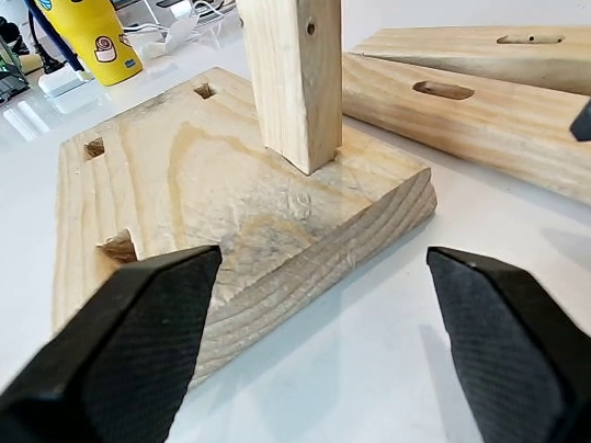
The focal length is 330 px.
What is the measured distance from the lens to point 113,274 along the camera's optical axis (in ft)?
0.231

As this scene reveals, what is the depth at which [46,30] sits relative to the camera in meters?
0.487

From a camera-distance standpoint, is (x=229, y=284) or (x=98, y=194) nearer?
(x=229, y=284)

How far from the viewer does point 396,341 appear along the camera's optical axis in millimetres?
104

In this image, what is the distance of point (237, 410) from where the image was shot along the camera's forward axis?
0.105 m

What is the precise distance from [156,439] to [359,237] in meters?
0.083

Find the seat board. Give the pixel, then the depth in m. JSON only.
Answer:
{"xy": [182, 186], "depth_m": 0.144}

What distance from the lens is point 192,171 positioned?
15.4 centimetres

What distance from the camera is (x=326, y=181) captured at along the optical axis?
5.12 inches

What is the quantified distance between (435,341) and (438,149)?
0.349 feet

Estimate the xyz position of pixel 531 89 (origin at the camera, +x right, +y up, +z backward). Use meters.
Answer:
(0.103, 0.058, -0.141)

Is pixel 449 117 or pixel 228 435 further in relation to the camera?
pixel 449 117

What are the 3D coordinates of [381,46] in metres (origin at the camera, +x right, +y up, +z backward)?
(0.059, 0.119, -0.228)

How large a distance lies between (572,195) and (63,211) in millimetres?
216

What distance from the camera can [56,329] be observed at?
0.109 meters

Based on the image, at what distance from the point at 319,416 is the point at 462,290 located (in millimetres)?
57

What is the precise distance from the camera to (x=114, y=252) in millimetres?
134
